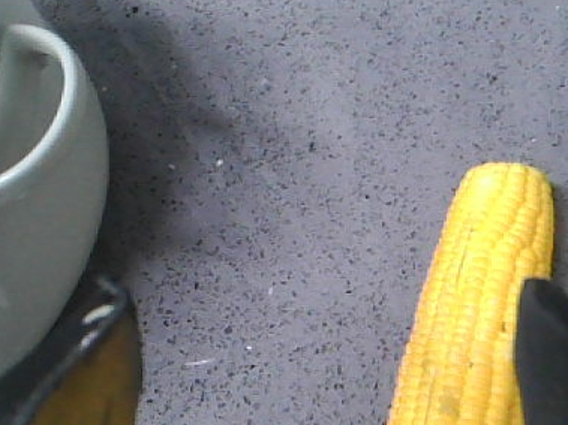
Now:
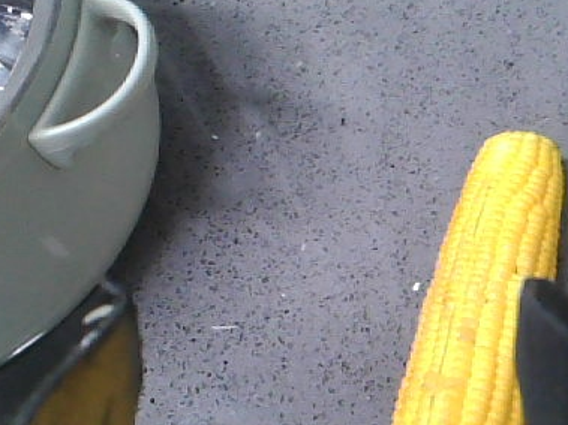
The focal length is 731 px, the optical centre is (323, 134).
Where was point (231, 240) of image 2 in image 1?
[191, 284]
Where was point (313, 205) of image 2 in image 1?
[281, 243]
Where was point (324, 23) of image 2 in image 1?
[290, 34]
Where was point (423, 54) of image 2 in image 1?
[398, 68]
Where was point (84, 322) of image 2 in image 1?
on the gripper
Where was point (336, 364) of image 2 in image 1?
out of view
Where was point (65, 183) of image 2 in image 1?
out of view
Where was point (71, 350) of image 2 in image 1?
on the gripper
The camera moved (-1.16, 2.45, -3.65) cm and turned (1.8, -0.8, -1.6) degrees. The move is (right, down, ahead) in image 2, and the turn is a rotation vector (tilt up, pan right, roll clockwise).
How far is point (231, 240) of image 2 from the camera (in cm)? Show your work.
Match in image 1: (191, 284)
Lens distortion: small
Corrected for the turn = (191, 284) rotated by (-1.8, 0.8, 1.6) degrees = (196, 304)
Disparity in y = 304 - 240 = 64 px
Pixels from centre = 304 - 134 = 170 px
Depth = (focal length · move down - pixels from centre · move ahead) / disparity = (731 · 2.45 - 170 · (-3.65)) / 64 = (1790.95 - (-620.5)) / 64 = 2411.45 / 64 = 37.7 cm
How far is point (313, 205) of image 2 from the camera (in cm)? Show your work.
Match in image 1: (281, 243)
Lens distortion: small
Corrected for the turn = (281, 243) rotated by (-1.8, 0.8, 1.6) degrees = (288, 265)
Disparity in y = 265 - 205 = 60 px
Pixels from centre = 265 - 134 = 131 px
Depth = (focal length · move down - pixels from centre · move ahead) / disparity = (731 · 2.45 - 131 · (-3.65)) / 60 = (1790.95 - (-478.15)) / 60 = 2269.1 / 60 = 37.8 cm
